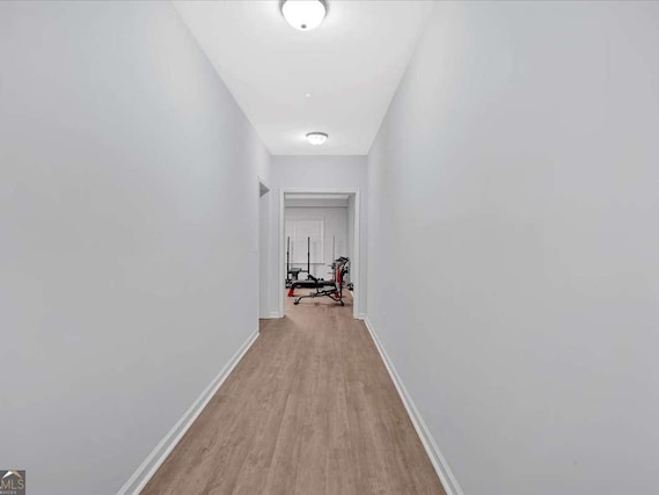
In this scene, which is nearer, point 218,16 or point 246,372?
point 218,16

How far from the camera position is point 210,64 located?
2685 mm

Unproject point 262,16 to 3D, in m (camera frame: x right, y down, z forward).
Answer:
(-0.42, -1.43, 2.12)

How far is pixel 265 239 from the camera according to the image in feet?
17.7

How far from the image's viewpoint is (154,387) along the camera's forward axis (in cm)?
187

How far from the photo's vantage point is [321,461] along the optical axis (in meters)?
1.95

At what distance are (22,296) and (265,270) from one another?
4359mm

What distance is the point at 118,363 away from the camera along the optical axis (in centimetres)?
154

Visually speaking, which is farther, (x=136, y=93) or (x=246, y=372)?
(x=246, y=372)

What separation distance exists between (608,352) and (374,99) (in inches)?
122

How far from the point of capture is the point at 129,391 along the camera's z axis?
5.31 ft

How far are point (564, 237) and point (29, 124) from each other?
161 centimetres

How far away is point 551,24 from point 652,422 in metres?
0.99

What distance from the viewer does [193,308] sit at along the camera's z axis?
2.43 m

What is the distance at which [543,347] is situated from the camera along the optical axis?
1.01 m

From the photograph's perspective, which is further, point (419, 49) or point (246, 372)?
point (246, 372)

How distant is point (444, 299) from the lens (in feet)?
6.12

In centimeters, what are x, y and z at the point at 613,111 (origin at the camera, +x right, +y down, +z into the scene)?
(62, -29, 76)

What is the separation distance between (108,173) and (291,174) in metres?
4.13

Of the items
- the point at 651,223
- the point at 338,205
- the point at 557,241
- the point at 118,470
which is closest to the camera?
the point at 651,223

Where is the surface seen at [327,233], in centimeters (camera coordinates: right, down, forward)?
(-7, -39, 981)

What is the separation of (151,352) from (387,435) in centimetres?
154

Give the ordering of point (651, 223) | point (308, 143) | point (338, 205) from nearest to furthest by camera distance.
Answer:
point (651, 223) < point (308, 143) < point (338, 205)
